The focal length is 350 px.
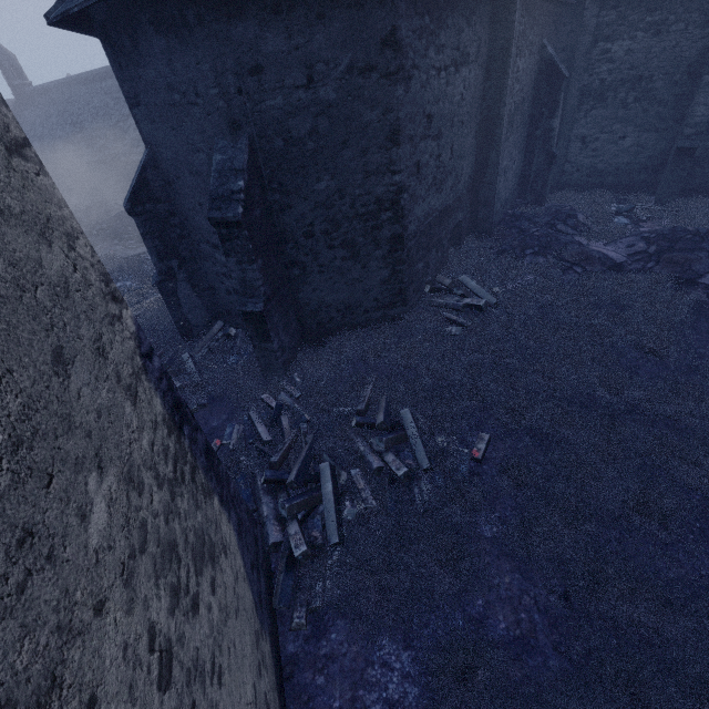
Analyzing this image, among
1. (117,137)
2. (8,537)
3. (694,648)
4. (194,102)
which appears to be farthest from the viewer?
(117,137)

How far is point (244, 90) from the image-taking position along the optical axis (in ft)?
20.2

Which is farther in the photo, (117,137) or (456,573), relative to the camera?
(117,137)

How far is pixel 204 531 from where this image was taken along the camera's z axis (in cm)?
333

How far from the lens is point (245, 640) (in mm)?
3559

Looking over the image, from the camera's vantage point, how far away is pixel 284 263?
8102 mm

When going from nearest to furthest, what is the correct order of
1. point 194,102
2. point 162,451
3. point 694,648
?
point 162,451, point 694,648, point 194,102

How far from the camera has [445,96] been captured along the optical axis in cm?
868

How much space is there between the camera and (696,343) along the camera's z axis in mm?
8148

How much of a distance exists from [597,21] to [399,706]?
806 inches

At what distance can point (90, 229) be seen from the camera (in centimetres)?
2052

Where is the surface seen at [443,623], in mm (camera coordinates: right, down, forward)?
(1180, 3555, 4691)

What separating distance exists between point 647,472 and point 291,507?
560cm

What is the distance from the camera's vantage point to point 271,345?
800cm

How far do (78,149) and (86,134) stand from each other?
4.81ft

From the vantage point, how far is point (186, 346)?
394 inches

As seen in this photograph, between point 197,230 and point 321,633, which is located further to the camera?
point 197,230

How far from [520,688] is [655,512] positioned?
10.2 feet

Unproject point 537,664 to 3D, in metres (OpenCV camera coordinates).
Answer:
(2.21, 3.73, 4.27)

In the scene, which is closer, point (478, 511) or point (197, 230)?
point (478, 511)

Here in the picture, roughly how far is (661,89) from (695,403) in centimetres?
1373

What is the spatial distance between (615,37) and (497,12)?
22.7 feet

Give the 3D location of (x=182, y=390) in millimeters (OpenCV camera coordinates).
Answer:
(-4108, 859, 8453)
